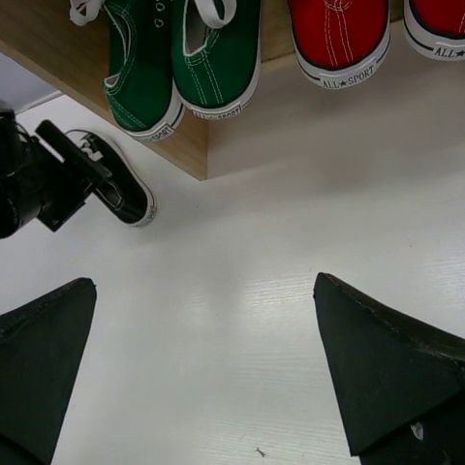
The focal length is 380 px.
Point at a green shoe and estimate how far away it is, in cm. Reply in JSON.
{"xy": [216, 62], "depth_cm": 25.5}
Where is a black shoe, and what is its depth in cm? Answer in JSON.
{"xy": [125, 194], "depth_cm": 56.4}
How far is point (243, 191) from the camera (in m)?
0.54
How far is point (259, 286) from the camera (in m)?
0.50
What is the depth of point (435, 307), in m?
0.40
